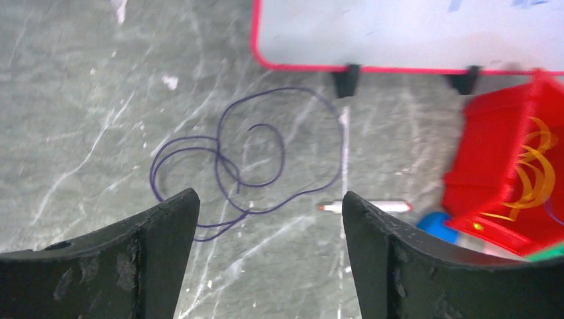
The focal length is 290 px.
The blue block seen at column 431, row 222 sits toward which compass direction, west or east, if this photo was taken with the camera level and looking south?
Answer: west
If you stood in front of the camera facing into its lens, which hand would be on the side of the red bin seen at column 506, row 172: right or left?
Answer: left
